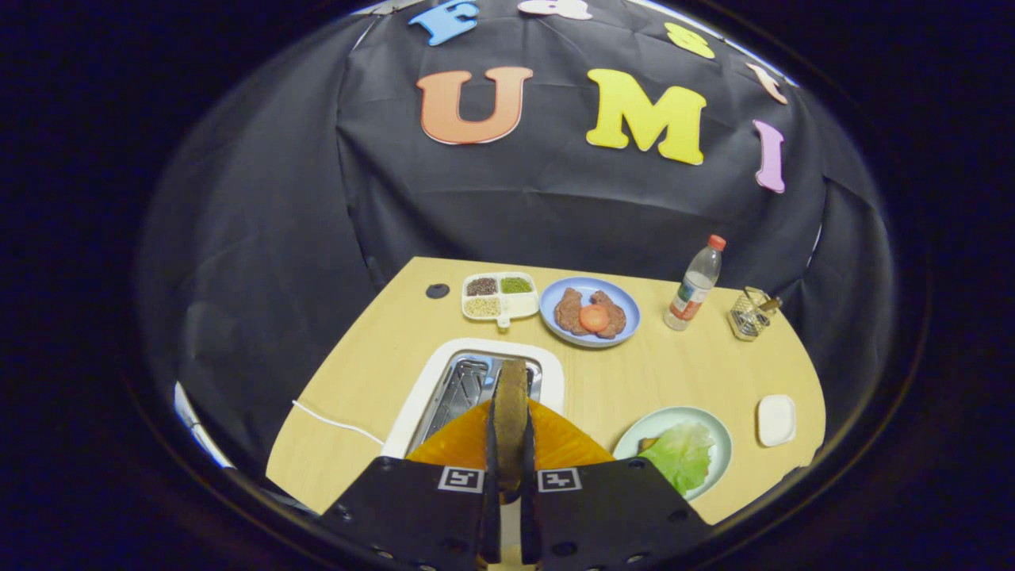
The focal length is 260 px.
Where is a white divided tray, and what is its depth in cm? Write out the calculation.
Location: (502, 298)
Opposite edges: (461, 300), (538, 300)
Apparent span = 538 - 461 = 77 px
Physical span ≈ 15.5 cm
Distance = focal length · physical span / apparent span = 260 · 15.5 / 77 = 52.3 cm
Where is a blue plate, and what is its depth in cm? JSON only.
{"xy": [588, 312], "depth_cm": 47.2}
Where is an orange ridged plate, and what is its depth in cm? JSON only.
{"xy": [555, 444], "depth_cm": 8.9}
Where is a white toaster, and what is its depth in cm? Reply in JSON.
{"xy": [420, 396], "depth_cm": 16.6}
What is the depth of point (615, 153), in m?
0.557
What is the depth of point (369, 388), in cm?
31.6
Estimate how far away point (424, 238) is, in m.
0.743
